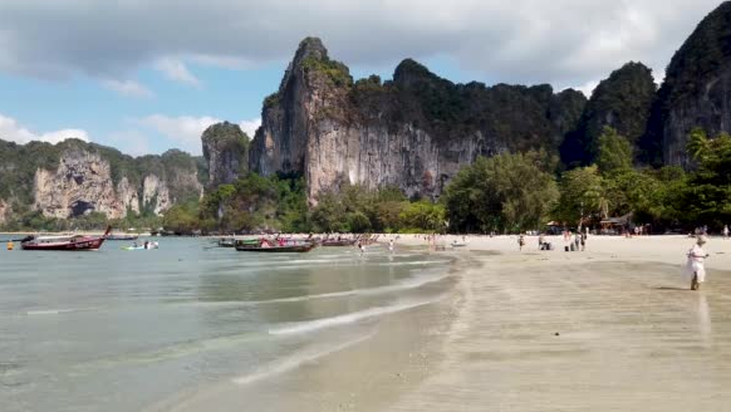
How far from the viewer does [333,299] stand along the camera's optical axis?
2234 centimetres

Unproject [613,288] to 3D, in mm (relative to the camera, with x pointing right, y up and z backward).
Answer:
(8122, -2696, -20791)

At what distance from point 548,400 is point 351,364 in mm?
4080

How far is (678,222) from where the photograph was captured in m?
73.5

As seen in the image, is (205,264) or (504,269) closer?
(504,269)

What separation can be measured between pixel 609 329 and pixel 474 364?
4.09 m

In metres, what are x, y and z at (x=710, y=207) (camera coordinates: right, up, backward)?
(32.72, -0.18, -60.33)

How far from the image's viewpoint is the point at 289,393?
8831 millimetres

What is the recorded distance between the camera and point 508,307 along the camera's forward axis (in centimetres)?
1751

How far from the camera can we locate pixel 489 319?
1514 cm

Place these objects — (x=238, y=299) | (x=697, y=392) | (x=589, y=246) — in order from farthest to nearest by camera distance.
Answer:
(x=589, y=246)
(x=238, y=299)
(x=697, y=392)

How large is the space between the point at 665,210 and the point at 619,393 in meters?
70.2

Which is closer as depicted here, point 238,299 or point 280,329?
point 280,329

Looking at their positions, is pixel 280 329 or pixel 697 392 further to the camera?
pixel 280 329

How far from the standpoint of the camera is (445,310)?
1772 centimetres

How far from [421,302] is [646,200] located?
67.0 m

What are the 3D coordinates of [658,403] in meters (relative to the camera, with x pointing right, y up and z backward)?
(3.29, -2.22, -7.14)

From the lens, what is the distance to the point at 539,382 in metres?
8.47

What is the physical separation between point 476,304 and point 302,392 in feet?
34.9

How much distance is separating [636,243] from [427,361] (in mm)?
47332

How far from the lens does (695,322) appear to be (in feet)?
41.4

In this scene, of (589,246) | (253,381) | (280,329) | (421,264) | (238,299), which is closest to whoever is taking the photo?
(253,381)

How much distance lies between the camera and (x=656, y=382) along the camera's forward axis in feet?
26.6
